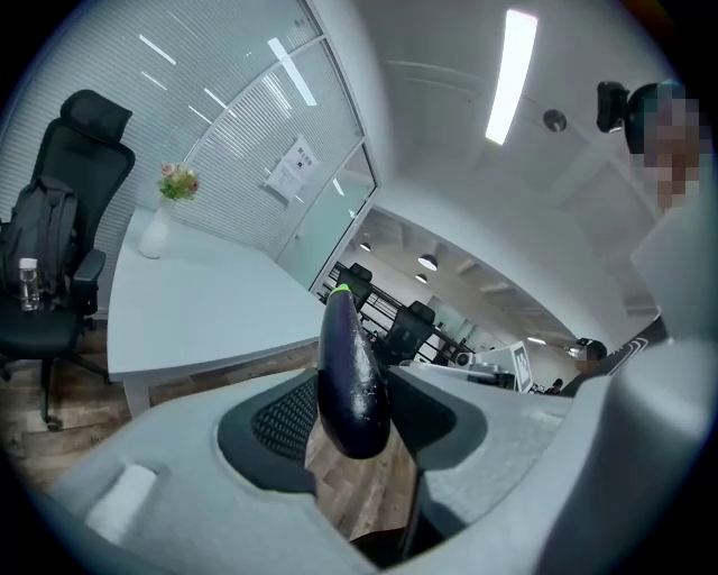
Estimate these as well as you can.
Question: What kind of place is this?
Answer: An office

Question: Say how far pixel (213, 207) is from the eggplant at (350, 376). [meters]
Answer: approximately 1.36 m

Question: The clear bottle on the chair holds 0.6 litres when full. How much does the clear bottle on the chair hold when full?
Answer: 0.6 litres

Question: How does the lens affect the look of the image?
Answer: The wide fisheye view bends straight lines and leaves the corners dark.

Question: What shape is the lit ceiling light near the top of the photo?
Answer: A long, narrow rectangle

